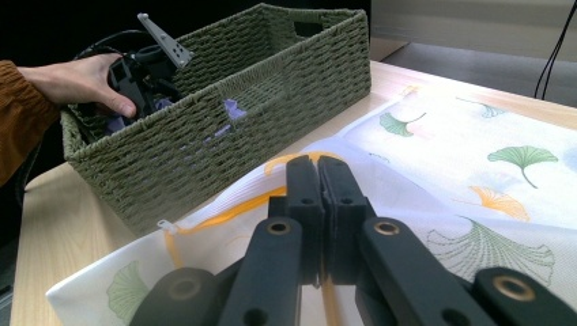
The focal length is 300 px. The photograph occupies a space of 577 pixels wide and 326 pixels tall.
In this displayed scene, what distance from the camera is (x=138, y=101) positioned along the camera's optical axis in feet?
1.21

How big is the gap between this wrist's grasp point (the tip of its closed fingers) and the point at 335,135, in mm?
288

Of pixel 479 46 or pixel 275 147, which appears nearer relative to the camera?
pixel 275 147

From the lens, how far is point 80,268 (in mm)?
315

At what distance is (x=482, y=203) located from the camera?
0.27 metres

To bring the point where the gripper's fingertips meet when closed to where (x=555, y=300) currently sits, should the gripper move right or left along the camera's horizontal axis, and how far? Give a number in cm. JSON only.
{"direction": "right", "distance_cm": 3.7}

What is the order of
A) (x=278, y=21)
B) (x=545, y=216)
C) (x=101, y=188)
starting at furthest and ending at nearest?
(x=278, y=21)
(x=101, y=188)
(x=545, y=216)

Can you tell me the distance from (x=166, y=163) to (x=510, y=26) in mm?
1375

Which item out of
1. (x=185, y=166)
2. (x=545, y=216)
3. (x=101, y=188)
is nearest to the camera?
(x=545, y=216)

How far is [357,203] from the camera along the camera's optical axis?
7.8cm

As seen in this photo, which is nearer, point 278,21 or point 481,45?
point 278,21

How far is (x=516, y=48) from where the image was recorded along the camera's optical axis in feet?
3.75

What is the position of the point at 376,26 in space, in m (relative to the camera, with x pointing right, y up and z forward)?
(0.467, 0.723, 1.560)

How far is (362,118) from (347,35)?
0.359ft

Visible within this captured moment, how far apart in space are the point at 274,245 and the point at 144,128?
25.6 cm

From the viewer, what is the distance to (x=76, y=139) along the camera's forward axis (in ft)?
1.01

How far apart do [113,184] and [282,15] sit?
0.41m

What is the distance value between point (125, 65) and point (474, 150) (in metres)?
0.41

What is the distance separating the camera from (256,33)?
572mm

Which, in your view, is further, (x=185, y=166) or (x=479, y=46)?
(x=479, y=46)

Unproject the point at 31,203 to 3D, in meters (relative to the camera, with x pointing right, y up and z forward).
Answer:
(-0.378, -0.060, 0.433)

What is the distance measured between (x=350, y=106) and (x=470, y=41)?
1151mm

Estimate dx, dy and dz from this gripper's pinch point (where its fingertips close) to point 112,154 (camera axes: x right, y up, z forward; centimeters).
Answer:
(-17.1, 1.4, 15.9)

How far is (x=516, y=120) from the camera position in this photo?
13.19 inches

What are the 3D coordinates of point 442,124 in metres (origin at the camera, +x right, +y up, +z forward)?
(0.189, 0.047, 0.359)

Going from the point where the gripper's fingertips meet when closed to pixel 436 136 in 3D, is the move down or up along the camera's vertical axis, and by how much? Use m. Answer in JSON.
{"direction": "up", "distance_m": 0.037}

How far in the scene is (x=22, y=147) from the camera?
34.8 cm
